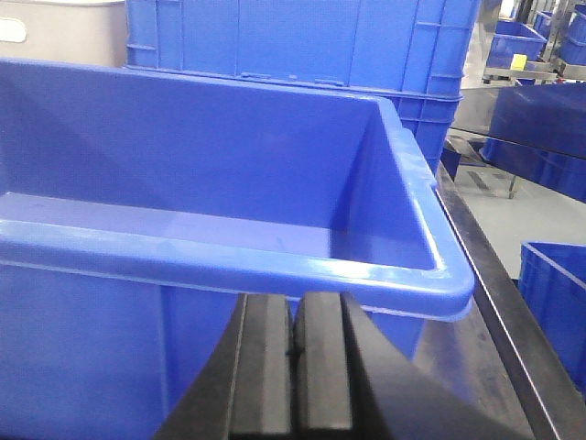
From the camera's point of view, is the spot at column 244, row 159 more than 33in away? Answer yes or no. No.
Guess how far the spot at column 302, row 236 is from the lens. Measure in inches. 21.5in.
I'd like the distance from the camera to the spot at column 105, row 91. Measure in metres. 0.518m.
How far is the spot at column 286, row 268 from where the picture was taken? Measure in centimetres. 19.7cm.
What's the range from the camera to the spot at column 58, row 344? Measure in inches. 9.2in.
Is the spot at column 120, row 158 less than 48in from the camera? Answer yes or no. Yes.
